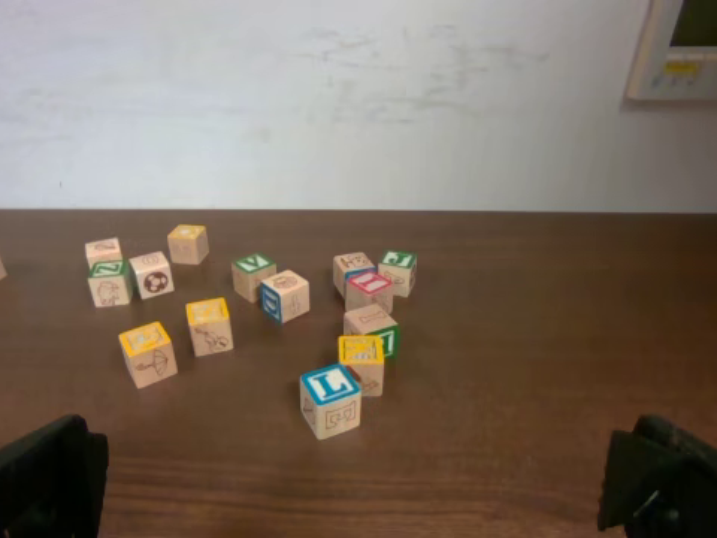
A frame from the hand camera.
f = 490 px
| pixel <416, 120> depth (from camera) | 0.583 m |
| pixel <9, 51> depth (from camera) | 0.519 m |
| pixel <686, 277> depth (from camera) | 0.506 m |
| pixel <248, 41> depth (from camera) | 0.529 m |
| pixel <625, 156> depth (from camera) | 0.619 m |
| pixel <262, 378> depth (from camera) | 0.350 m |
